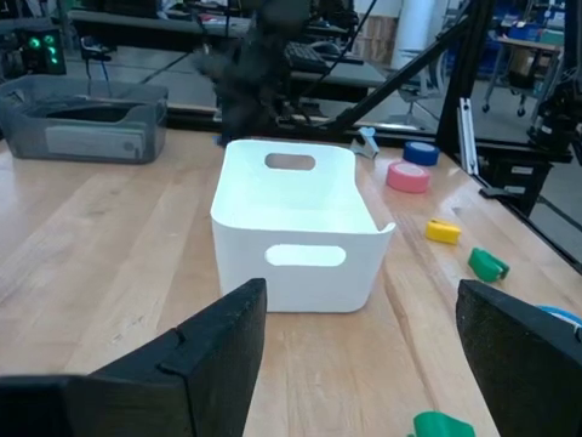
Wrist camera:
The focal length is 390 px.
From the lens, the spot at pixel 161,92 is about 63.7cm away.
The distance between the lens and the spot at pixel 540,413 is 6.7cm.
The spot at pixel 211,399 appears at a camera distance of 6.9cm.
Between the spot at pixel 394,155 and the spot at pixel 247,328, the one lying at greater depth is the spot at pixel 394,155.
From where the picture was taken, the spot at pixel 519,22 is about 463.1cm away.
The range from the camera to the spot at pixel 423,234 is 45.4cm.
